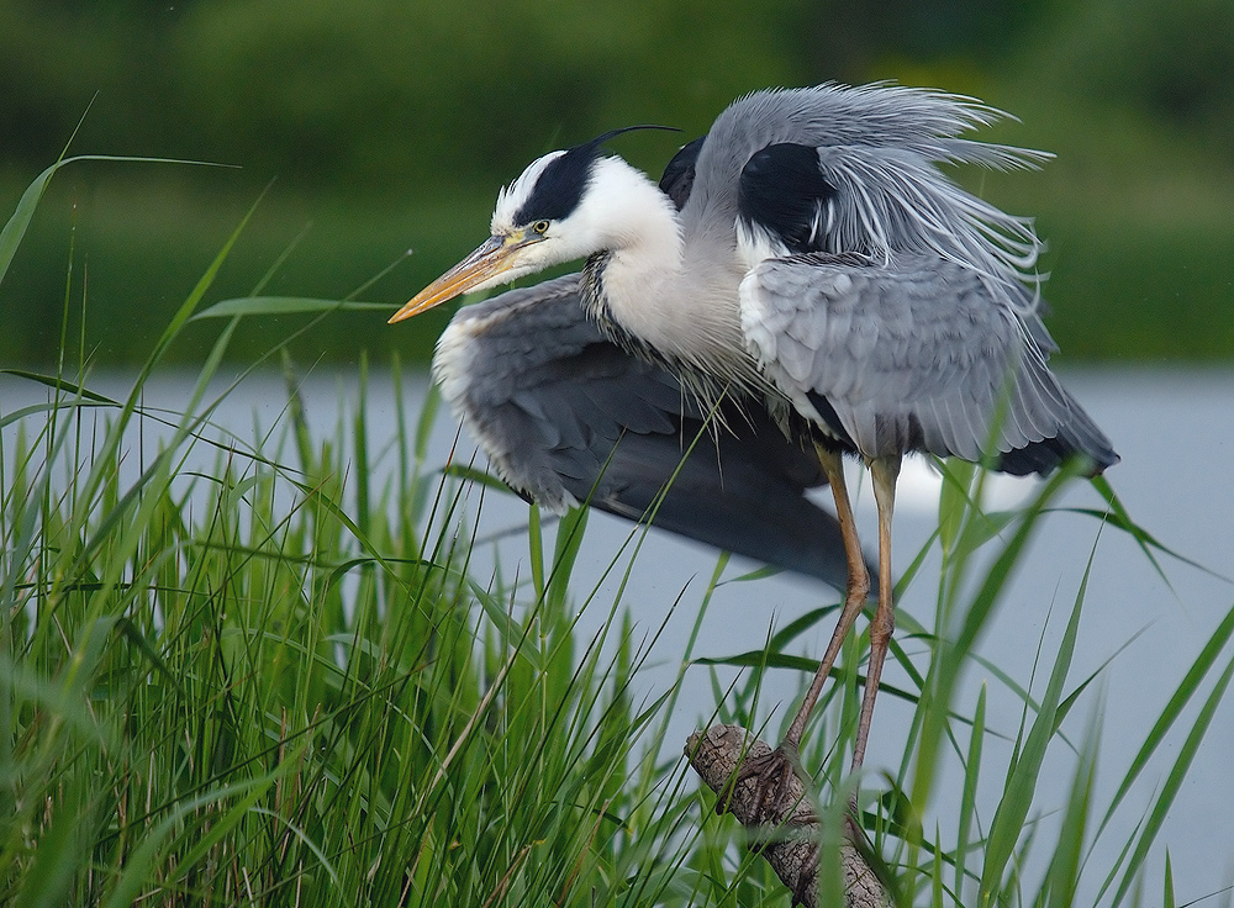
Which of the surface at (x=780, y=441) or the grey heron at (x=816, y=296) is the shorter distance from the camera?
The grey heron at (x=816, y=296)
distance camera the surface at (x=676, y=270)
~1.61 m
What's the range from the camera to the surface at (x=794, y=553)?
~1.67 m
